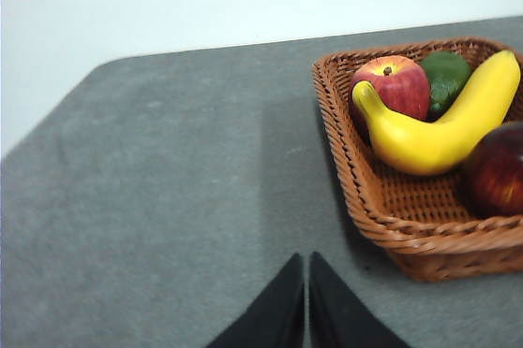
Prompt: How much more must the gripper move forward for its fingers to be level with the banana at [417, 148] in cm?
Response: 17.5

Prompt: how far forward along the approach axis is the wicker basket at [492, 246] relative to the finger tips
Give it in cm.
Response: 7.6

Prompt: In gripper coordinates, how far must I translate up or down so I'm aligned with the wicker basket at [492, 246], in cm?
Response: 4.0 down

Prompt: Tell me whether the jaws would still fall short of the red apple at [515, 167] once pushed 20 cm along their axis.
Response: no

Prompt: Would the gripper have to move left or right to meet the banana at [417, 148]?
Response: right

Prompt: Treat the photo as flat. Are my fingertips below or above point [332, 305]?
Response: above

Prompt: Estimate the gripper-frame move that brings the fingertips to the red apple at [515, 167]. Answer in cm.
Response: 12.3 right / 2.1 down / 13.3 forward

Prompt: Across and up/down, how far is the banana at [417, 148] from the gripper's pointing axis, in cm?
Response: 7.5 right / 2.2 down

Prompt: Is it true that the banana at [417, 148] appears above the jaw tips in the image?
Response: yes

